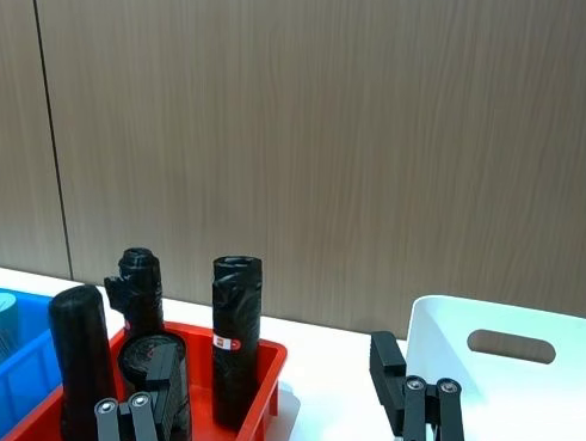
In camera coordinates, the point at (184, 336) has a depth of 0.492 m.
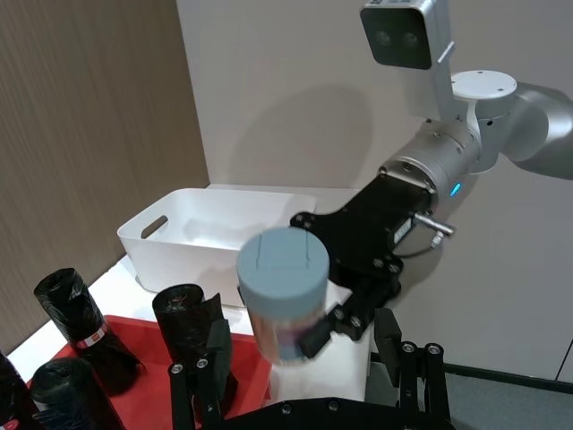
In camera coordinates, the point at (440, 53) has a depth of 0.211 m.
